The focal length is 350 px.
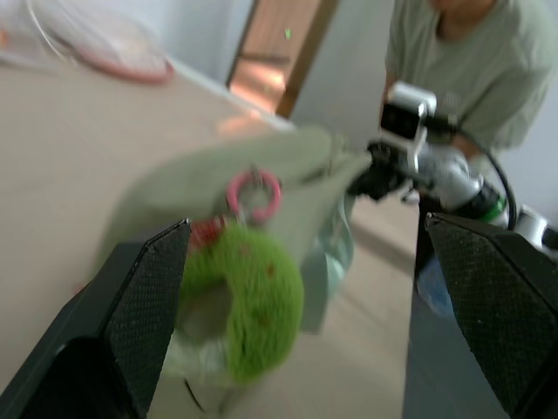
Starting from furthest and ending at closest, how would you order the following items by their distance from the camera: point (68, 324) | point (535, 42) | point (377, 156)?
point (535, 42) → point (377, 156) → point (68, 324)

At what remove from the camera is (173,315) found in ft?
0.293

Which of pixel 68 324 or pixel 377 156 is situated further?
pixel 377 156

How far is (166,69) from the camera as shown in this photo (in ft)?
2.406

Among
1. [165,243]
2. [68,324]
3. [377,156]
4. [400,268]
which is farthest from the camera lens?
[400,268]

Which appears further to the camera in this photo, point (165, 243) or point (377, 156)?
point (377, 156)

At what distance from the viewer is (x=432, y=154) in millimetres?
384

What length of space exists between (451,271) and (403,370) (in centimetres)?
28.5

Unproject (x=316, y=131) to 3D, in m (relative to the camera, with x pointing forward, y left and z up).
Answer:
(0.280, -0.030, 0.065)

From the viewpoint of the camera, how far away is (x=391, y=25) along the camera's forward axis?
3.169 ft

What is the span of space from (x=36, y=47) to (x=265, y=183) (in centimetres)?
63.1

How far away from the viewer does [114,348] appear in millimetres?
58

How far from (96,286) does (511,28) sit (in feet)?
3.253

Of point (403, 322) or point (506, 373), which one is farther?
point (403, 322)

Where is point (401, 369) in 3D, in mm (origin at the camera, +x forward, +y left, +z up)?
(329, -118, -154)

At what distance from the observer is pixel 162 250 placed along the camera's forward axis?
3.17 inches

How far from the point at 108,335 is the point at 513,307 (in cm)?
7.4

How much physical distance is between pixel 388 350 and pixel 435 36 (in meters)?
0.874

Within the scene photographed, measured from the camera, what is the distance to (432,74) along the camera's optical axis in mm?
922

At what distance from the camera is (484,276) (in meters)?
0.075

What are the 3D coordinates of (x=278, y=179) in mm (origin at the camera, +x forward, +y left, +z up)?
(194, 0, 18)

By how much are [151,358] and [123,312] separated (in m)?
0.017

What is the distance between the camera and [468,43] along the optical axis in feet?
2.764
